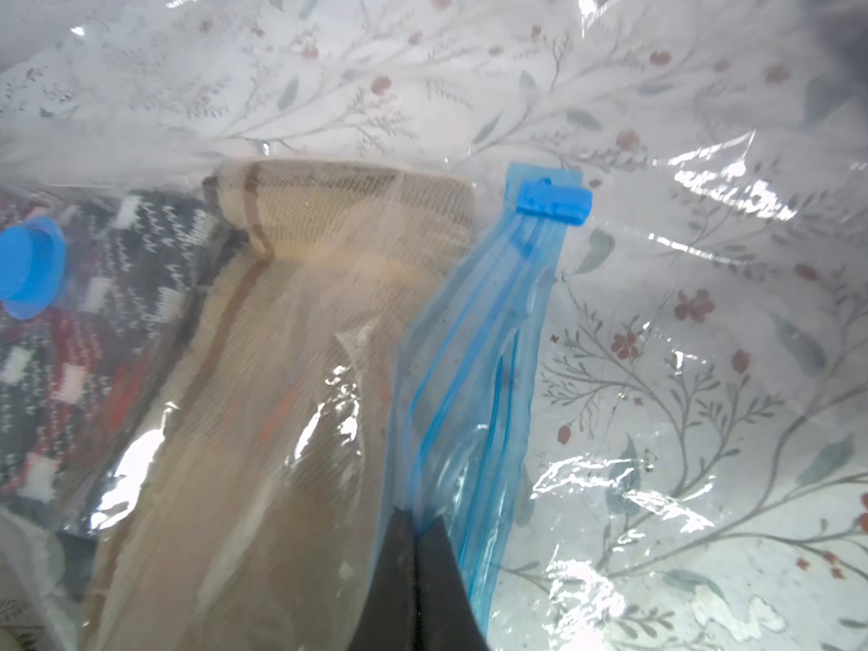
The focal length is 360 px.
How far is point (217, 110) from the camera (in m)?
0.289
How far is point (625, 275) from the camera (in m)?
0.180
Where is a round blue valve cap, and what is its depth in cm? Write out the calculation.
Position in the image: (27, 249)
Edges: (22, 319), (28, 221)
Size in pixels = √((28 − 22)² + (319 − 221)²) = 98 px
Physical size ≈ 4.9 cm
Distance = focal length × physical size / size in pixels = 360 × 4.9 / 98 = 18.0 cm
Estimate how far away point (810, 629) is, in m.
0.134
